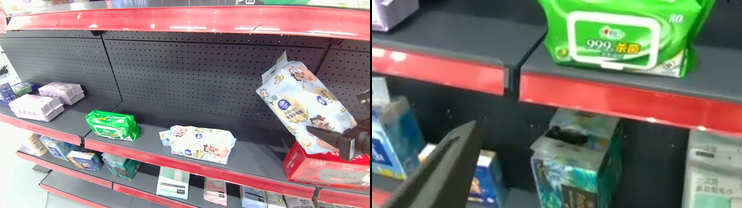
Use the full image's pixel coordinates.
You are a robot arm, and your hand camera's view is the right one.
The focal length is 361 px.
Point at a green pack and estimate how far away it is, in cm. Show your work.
Position in the image: (622, 22)
Opposite edges: (546, 22), (698, 31)
Apparent span = sqrt((698 - 546)^2 + (31 - 22)^2) = 152 px
Actual span ≈ 18.9 cm
Distance from the camera = focal length * actual span / apparent span = 361 * 18.9 / 152 = 44.9 cm
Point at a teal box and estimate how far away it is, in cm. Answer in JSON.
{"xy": [578, 172], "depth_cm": 64.2}
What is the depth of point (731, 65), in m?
0.50
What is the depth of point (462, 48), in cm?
51.5
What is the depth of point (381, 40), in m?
0.53
